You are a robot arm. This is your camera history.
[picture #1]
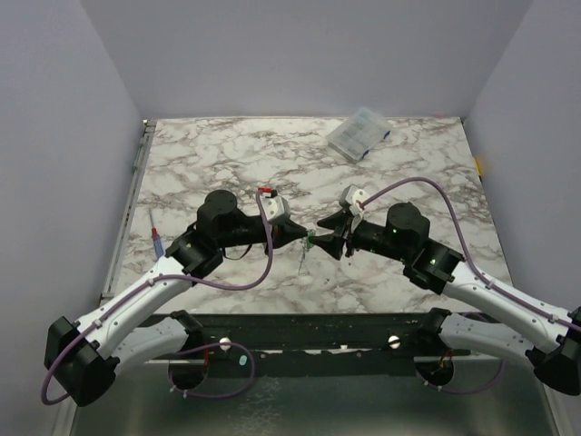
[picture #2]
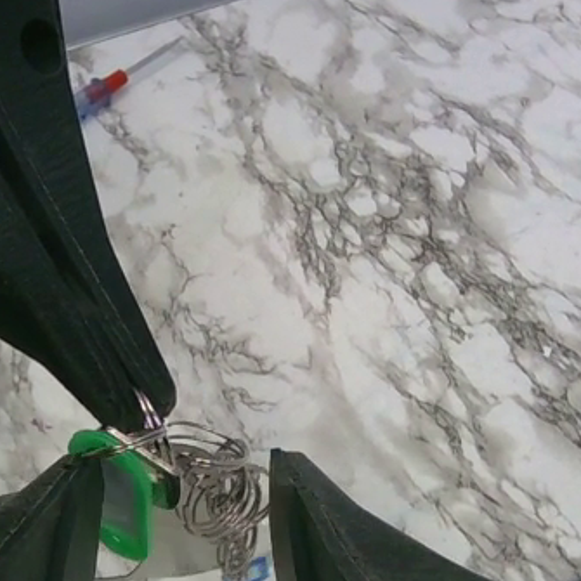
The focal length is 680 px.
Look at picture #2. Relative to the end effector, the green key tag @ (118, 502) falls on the left.
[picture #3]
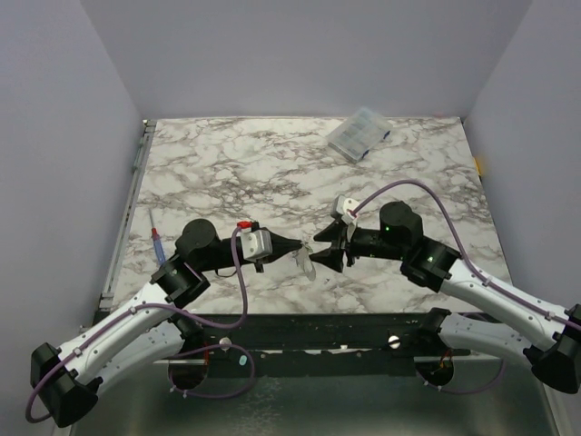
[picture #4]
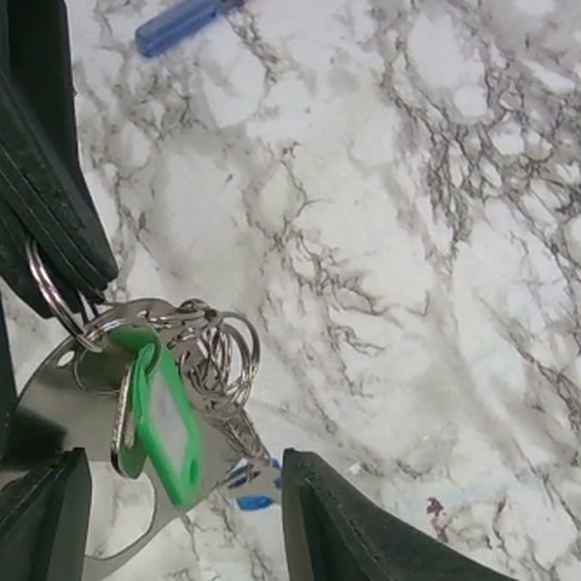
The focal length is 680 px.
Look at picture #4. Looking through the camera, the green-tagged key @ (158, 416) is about 13.7 cm away.
